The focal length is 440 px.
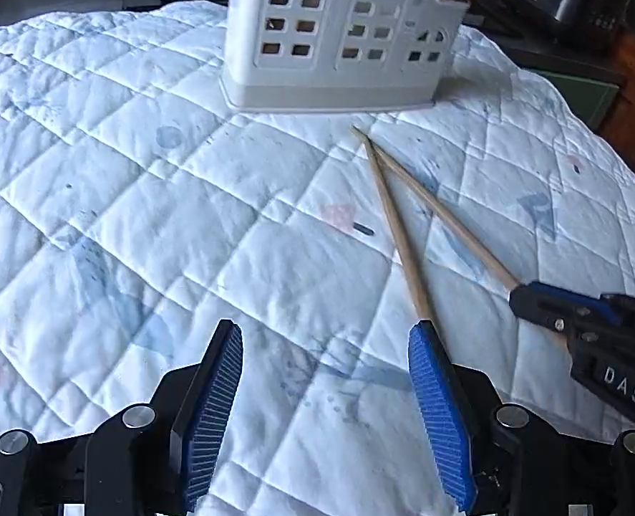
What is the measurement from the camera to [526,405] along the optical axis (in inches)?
7.78

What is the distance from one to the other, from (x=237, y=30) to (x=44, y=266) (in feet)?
0.673

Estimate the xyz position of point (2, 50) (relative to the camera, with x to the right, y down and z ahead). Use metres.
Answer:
(-0.332, -0.206, 0.335)

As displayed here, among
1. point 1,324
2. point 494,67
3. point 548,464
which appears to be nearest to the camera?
point 548,464

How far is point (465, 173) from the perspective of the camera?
32.3cm

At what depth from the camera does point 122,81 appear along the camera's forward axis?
1.061 feet

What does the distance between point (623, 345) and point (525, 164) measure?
9.85 inches

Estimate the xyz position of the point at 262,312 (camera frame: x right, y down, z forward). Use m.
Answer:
(-0.026, 0.026, 0.209)

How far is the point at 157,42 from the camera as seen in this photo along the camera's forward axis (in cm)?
38.1

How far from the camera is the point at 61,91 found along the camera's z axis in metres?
0.300

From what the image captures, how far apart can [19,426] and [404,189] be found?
264 mm

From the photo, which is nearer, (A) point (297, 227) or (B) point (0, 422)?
(B) point (0, 422)

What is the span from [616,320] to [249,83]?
28.4 centimetres

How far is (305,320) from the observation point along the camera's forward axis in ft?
0.691

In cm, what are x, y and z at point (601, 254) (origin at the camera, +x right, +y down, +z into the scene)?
(22.0, 0.1, 29.2)

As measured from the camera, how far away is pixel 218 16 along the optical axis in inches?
17.28

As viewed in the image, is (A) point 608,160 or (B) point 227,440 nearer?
(B) point 227,440

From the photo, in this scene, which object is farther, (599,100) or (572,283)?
(599,100)

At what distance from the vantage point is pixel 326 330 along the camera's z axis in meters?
0.209

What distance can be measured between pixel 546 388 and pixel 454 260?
3.71 inches

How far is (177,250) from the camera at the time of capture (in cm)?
22.3

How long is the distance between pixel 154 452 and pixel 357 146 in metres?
0.278

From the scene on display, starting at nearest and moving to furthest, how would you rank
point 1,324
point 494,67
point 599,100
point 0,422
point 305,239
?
point 0,422
point 1,324
point 305,239
point 494,67
point 599,100
